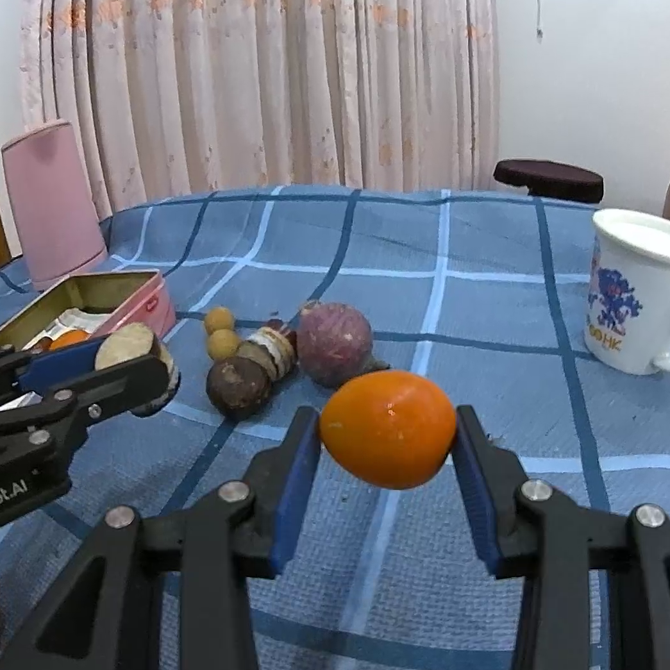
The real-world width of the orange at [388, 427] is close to 3.6 centimetres.
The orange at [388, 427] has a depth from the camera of 9.8 centimetres.
